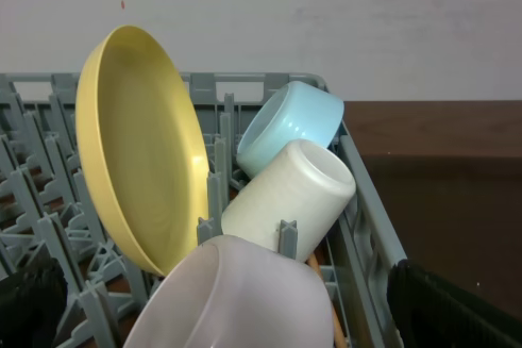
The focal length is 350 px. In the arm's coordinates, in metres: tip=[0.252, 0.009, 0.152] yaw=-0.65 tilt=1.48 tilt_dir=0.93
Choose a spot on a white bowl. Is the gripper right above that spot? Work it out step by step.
White bowl: pixel (242, 295)
Where the gripper would land: below the image
Offset right in the image ≈ 0.007 m
Offset up in the image ≈ 0.023 m
Image right, in the arm's axes = (cos(yaw), sin(yaw)) = (cos(-0.65), sin(-0.65)) = (0.796, -0.605)
Image up, in the arm's axes = (-sin(yaw), cos(yaw)) = (0.605, 0.796)
Move = offset right × image right + offset up × image up = 0.007 × (0.796, -0.605) + 0.023 × (0.605, 0.796) = (0.019, 0.014) m
Target = tip + move = (0.252, 0.009) + (0.019, 0.014) = (0.271, 0.023) m
Distance to move = √(0.019² + 0.014²) = 0.024 m
Lined up (within 0.02 m)? 0.024 ≥ 0.02, so no
